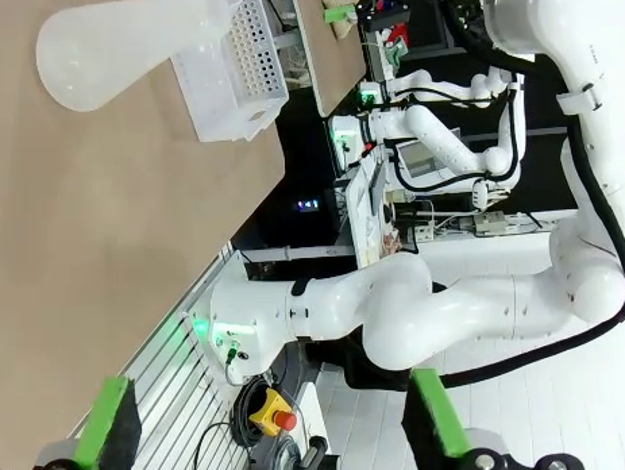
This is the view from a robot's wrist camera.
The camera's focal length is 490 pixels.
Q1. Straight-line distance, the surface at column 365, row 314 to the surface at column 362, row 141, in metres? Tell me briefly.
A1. It's about 1.21 m.

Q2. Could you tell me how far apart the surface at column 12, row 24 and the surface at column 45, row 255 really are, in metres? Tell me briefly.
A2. Estimated: 0.21 m.

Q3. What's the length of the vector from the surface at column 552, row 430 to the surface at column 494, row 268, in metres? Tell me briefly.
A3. 2.04 m or so.

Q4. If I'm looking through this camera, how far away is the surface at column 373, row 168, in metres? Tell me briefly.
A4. Somewhere near 2.34 m.

